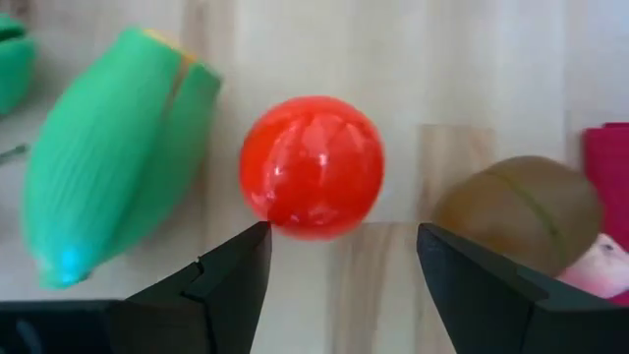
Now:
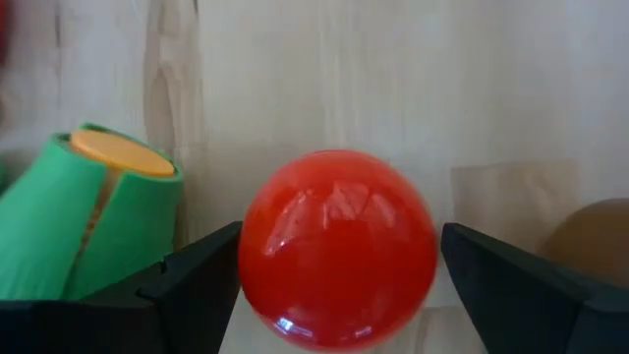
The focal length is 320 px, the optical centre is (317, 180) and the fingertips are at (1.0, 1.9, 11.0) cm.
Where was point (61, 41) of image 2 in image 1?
out of view
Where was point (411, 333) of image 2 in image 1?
[377, 244]
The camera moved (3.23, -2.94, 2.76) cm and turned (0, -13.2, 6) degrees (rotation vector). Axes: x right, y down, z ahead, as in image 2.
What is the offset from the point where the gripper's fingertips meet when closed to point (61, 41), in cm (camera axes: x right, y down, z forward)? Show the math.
Same point in image 1: out of view, so can't triangulate
Depth by eye ≈ 12.1 cm
Right of the camera = (x - centre x) × depth / focal length = (61 - 317) × 12.1 / 320 = -9.7 cm
Down from the camera = (y - centre y) × depth / focal length = (41 - 180) × 12.1 / 320 = -5.3 cm
Offset = (right, down, depth) - fingertips = (-9.7, -5.3, 12.1) - (1.0, 1.9, 11.0) = (-10.7, -7.2, 1.1) cm
Would the fingertips close on that exact spot? no
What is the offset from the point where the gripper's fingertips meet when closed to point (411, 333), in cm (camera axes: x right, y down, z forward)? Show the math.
Same point in image 1: (377, 244)
Lens distortion: small
With the camera's turn undone = (377, 244) rotated by (0, 13.2, -6) degrees = (465, 238)
Shift in y = 238 - 333 = -95 px
Pixels from centre = 238 - 180 = 58 px
Depth = (focal length × move down - pixels from centre × move ahead) / shift = (320 × (-2.94) - 58 × 2.76) / (-95) = (-940.8 - 160.08) / (-95) = -1100.88 / (-95) = 11.6 cm
Right of the camera = (x - centre x) × depth / focal length = (411 - 317) × 11.6 / 320 = 3.4 cm
Down from the camera = (y - centre y) × depth / focal length = (333 - 180) × 11.6 / 320 = 5.5 cm
Offset = (right, down, depth) - fingertips = (3.4, 5.5, 11.6) - (1.0, 1.9, 11.0) = (2.4, 3.6, 0.6) cm
Would the fingertips close on that exact spot? no
